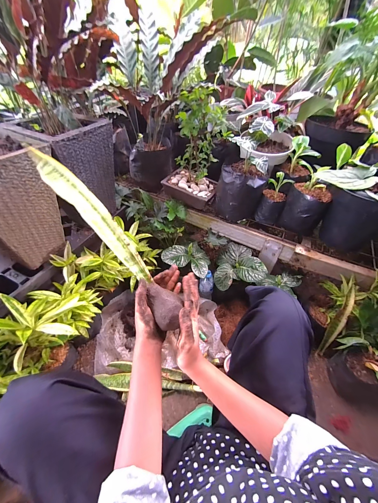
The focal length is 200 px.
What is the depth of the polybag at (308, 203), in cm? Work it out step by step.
Edge pixels: (326, 167), (298, 235)
Real span ≈ 29.1 cm
Span in pixels = √((326 − 298)² + (235 − 167)²) = 74 px
Depth = focal length × real span ÷ span in pixels = 200 × 29.1 ÷ 74 = 78.6 cm
